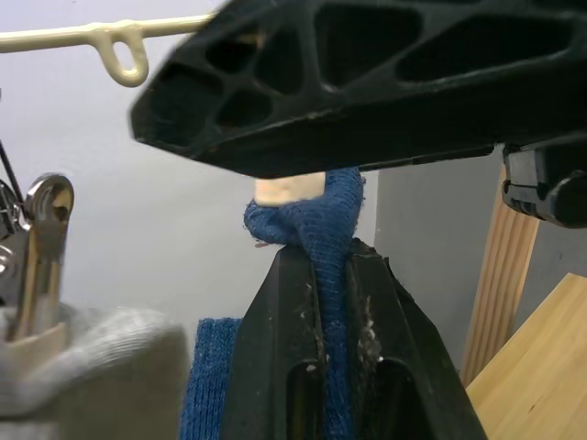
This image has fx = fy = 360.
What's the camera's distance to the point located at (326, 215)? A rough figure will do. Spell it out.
three inches
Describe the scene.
Black gripper parts hold a piece of dark blue knitted fabric in front of a plain pale wall. A cream-coloured rod with a loop hangs at the upper left, with shiny metal pieces and blurry grey fabric below it. On the right there are light wooden pieces against a grey surface.
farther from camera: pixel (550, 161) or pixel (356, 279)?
pixel (550, 161)
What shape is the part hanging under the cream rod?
A rounded loop
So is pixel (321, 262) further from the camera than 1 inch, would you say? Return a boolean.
true
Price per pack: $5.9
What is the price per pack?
The price per pack is $5.9.
